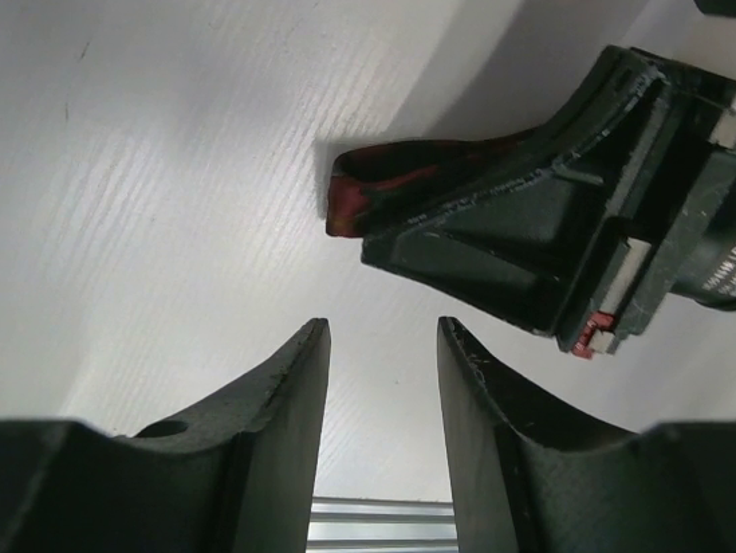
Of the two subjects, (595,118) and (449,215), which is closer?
(595,118)

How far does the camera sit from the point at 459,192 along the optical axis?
18.4cm

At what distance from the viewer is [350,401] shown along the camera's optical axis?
0.957 ft

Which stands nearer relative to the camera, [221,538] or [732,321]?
[221,538]

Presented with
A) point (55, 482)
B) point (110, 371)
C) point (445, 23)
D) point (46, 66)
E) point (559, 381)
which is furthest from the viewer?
point (559, 381)

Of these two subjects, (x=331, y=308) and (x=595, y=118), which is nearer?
(x=595, y=118)

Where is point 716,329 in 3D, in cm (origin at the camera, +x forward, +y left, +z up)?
(39.0, -26.7, -4.0)

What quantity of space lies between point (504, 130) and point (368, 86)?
0.066 metres

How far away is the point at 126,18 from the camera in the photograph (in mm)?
148

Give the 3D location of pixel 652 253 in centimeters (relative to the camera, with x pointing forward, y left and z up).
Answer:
(15.7, -8.7, 0.7)

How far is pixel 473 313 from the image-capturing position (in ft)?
0.937

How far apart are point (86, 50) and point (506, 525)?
160mm

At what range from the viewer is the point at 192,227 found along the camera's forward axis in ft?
0.632

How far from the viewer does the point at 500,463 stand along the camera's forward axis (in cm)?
6.7

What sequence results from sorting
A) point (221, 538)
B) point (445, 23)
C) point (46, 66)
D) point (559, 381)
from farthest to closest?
1. point (559, 381)
2. point (445, 23)
3. point (46, 66)
4. point (221, 538)

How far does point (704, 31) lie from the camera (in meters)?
0.163

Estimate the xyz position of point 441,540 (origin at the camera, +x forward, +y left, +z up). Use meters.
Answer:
(0.433, -0.060, -0.216)

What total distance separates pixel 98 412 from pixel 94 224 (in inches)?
3.83

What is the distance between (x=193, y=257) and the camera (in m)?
0.200

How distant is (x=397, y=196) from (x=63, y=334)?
0.450ft

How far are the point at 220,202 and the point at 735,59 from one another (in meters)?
0.173

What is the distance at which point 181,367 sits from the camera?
0.233 metres

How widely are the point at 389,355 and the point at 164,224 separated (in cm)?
13.7
